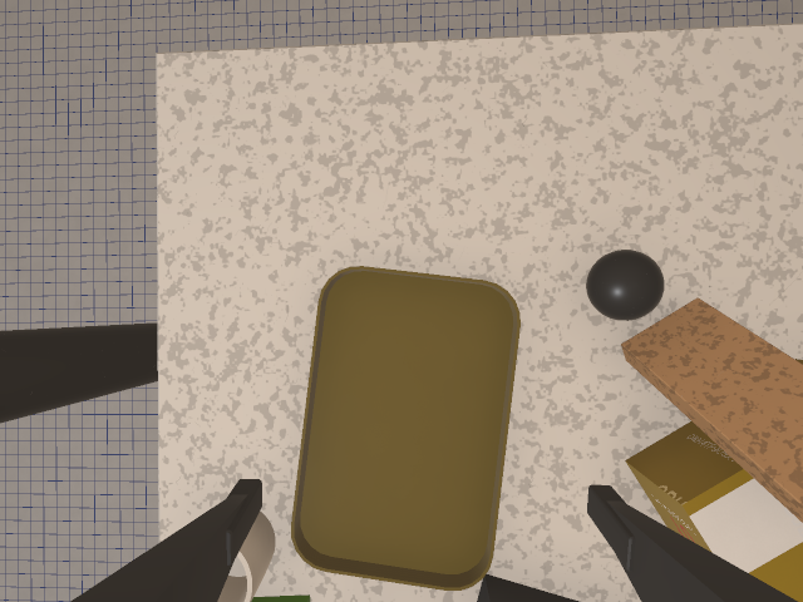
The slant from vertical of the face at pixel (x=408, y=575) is 2°.
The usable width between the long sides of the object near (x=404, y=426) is 11.5 cm.
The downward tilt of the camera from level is 87°.
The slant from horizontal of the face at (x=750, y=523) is 0°.
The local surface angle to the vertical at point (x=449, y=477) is 90°.
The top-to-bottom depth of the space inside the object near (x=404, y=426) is 1.4 cm.
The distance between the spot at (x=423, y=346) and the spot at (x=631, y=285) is 12.0 cm.
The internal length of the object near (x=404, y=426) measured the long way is 17.7 cm.
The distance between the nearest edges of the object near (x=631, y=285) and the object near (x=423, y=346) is 3.9 cm.
